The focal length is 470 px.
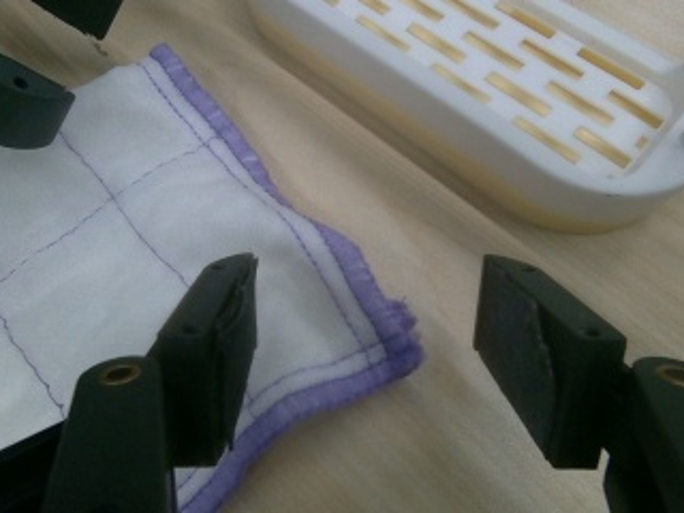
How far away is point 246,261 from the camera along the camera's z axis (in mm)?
89

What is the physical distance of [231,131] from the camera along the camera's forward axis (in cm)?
15.1

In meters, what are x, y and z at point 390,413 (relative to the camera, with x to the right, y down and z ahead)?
(0.013, 0.042, 0.125)

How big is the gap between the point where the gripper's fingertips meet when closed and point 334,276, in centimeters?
0.7

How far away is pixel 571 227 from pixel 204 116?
12.0cm

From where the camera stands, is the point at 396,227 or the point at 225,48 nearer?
the point at 396,227

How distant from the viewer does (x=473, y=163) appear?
0.139 metres

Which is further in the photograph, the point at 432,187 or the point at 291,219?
the point at 432,187

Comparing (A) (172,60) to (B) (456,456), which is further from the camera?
(A) (172,60)

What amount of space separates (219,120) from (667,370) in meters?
0.136

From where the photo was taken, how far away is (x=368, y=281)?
11.8cm

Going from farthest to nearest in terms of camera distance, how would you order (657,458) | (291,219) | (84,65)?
(84,65) > (291,219) > (657,458)

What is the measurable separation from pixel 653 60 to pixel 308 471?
0.515 feet

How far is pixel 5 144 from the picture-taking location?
0.118m

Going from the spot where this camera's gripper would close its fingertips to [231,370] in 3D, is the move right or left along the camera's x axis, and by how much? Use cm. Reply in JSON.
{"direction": "left", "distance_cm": 2.2}

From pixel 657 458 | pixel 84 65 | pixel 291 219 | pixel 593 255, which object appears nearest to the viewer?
pixel 657 458

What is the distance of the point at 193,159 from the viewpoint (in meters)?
0.146

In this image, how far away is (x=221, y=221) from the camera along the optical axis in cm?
12.5

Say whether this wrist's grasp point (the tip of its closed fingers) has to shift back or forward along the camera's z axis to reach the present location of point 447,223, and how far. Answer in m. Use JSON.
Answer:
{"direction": "forward", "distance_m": 0.031}

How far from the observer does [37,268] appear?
0.456ft

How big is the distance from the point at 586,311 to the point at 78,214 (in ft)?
0.467

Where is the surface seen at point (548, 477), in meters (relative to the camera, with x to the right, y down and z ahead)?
(0.052, 0.056, 0.119)

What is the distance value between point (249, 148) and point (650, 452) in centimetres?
12.9

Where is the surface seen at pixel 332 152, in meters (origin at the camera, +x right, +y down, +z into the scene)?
(-0.003, -0.034, 0.153)

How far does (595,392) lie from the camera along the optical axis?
7.0cm

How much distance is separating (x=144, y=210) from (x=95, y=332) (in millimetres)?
39

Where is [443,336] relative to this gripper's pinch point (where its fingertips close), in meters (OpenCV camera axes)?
(0.024, 0.016, 0.019)
